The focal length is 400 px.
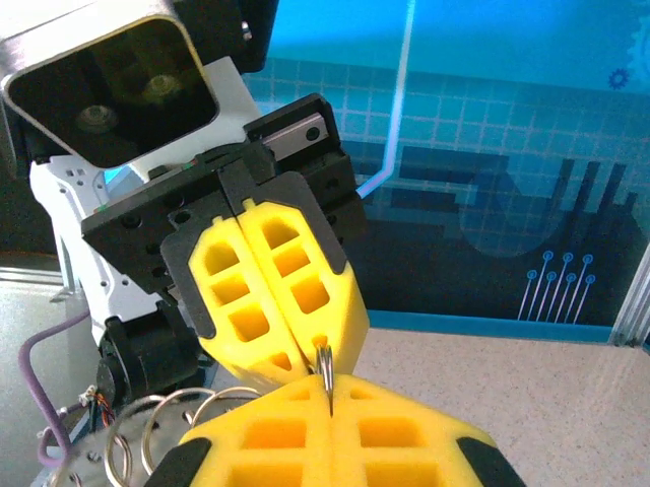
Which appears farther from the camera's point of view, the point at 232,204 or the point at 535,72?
the point at 535,72

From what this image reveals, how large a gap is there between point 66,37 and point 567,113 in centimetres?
70.3

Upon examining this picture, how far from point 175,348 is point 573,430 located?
19.29 inches

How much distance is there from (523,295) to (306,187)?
28.40 inches

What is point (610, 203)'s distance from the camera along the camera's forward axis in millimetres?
670

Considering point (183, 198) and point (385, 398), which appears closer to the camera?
point (385, 398)

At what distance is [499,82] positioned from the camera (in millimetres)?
599

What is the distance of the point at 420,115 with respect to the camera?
2.027 ft

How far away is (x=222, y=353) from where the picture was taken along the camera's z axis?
113 mm

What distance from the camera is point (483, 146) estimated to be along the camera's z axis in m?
0.635

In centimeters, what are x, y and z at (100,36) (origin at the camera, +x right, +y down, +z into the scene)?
(-4.9, -4.6, 8.5)

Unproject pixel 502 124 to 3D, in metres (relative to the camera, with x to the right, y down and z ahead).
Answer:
(0.277, -0.194, 0.622)

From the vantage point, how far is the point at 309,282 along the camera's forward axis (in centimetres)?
12.0

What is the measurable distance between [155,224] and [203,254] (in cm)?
3.0

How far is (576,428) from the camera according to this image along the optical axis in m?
0.501

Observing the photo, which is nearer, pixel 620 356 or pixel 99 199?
pixel 99 199

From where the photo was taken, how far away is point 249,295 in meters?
0.118

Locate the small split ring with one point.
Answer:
(323, 368)
